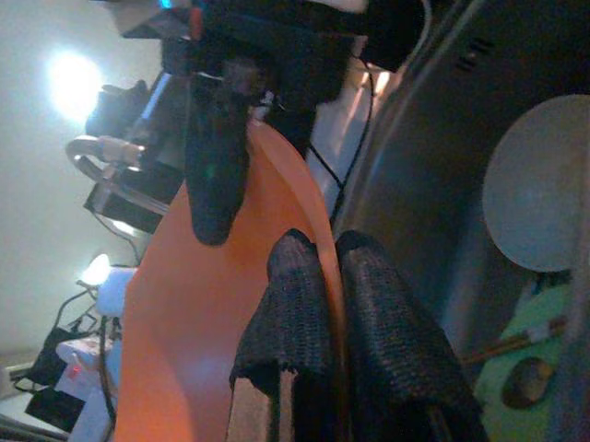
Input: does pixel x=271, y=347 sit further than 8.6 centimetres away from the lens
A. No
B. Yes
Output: A.
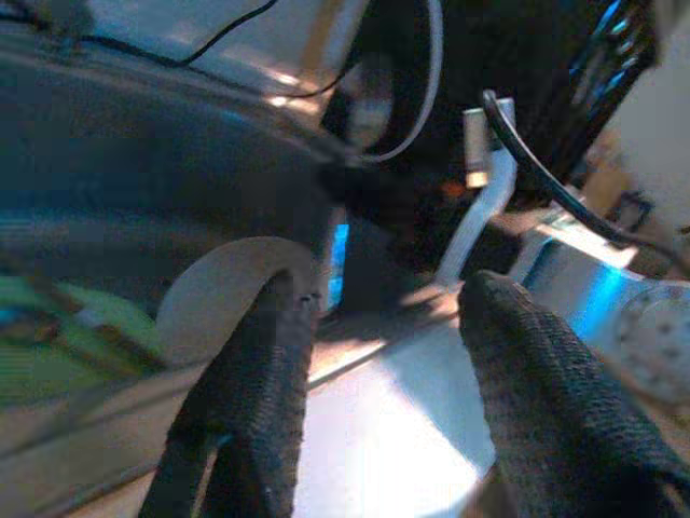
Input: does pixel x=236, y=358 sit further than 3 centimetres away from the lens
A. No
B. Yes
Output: B.
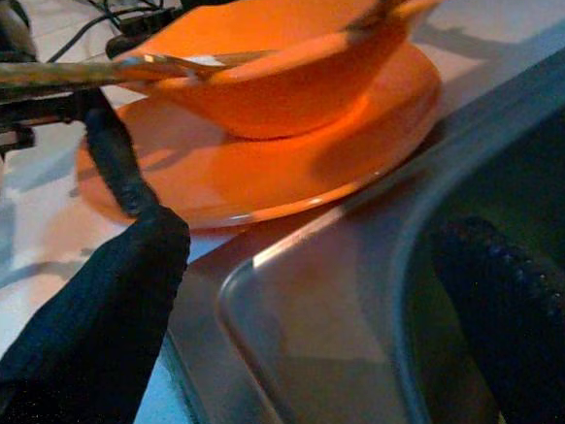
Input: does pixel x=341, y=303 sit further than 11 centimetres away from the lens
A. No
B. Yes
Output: B.
